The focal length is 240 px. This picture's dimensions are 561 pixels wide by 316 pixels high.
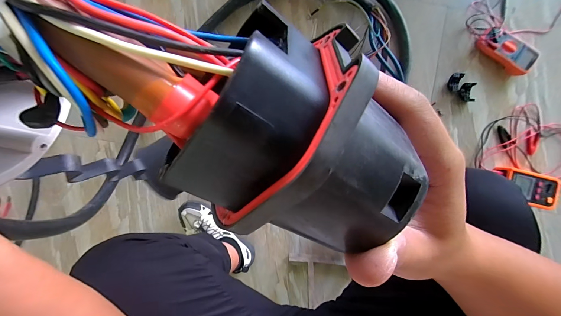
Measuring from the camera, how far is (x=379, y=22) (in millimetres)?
738

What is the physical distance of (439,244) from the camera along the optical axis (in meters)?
0.123

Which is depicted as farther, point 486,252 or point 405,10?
point 405,10

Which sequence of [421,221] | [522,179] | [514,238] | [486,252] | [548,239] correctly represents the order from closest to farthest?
[421,221] → [486,252] → [514,238] → [522,179] → [548,239]

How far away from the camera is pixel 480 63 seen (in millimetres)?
801

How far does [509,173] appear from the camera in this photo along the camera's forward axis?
0.739m

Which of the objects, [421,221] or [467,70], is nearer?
[421,221]

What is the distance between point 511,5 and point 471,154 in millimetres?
506

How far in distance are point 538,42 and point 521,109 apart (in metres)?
0.269

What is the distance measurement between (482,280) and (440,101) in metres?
0.788

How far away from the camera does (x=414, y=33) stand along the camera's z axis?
2.700 feet

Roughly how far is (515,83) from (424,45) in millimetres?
325

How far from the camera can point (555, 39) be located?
79.8 cm

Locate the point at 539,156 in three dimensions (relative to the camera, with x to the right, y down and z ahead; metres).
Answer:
(0.857, -0.004, 0.806)

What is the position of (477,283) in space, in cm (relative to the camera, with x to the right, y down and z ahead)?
(13.8, 8.8, 17.1)

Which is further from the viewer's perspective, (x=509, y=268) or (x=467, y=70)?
(x=467, y=70)

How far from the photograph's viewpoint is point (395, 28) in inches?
30.83

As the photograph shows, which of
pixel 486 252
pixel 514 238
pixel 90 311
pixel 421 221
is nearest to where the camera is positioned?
pixel 421 221

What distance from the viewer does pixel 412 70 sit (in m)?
0.821

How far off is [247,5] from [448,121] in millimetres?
747

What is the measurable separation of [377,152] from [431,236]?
8.1cm

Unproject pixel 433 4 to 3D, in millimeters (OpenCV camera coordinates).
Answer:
(507, -509, 807)

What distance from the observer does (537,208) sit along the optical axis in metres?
0.814
